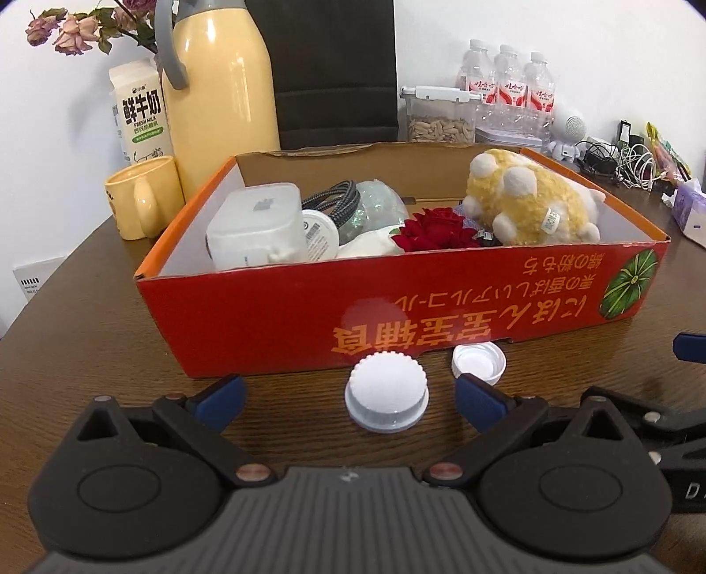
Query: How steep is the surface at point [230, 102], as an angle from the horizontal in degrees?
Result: 88 deg
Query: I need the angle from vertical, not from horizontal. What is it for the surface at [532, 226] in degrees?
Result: 2 deg
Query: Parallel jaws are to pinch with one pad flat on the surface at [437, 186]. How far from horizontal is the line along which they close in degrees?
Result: 2 deg
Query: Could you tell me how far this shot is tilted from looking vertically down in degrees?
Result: 53 deg
